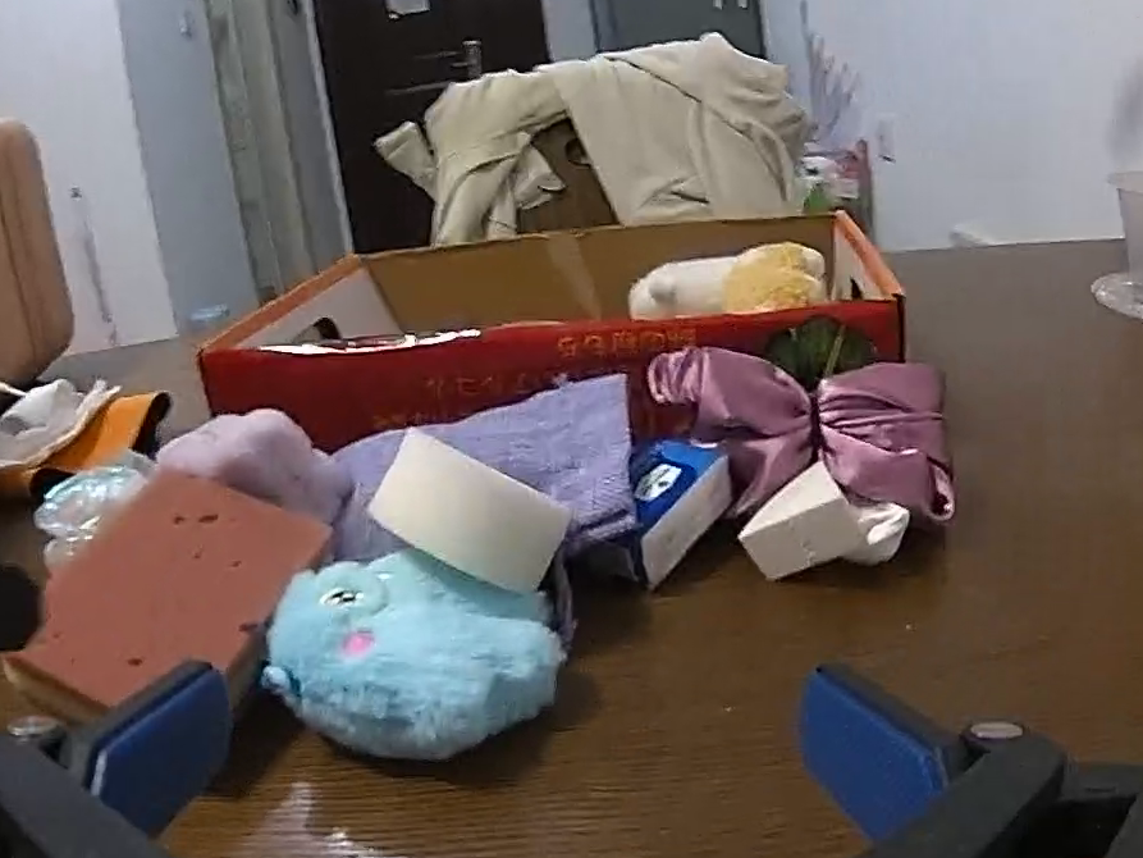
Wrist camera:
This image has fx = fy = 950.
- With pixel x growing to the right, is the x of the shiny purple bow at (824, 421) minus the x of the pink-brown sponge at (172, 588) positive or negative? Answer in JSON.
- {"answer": "positive"}
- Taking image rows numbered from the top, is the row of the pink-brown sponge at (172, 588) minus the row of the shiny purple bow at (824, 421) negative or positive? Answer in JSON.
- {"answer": "positive"}
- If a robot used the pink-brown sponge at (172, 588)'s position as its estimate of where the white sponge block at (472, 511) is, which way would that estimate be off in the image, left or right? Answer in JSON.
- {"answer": "left"}
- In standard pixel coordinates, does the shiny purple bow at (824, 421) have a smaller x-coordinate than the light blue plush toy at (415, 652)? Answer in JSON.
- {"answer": "no"}
